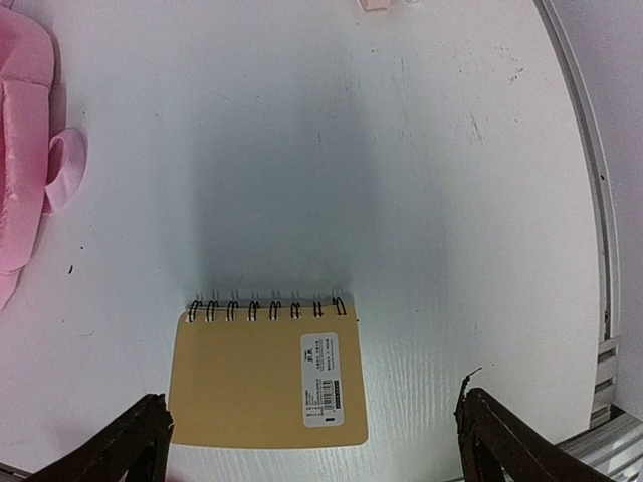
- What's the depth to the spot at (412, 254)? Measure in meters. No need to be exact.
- 0.20 m.
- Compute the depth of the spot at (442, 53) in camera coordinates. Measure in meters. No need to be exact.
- 0.20 m.
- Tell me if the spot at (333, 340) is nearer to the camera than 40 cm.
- Yes.
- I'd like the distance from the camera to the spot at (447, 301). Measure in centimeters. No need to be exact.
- 20 cm.
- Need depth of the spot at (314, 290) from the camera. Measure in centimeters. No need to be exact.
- 20 cm.
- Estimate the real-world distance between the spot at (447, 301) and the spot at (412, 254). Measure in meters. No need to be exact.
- 0.04 m.
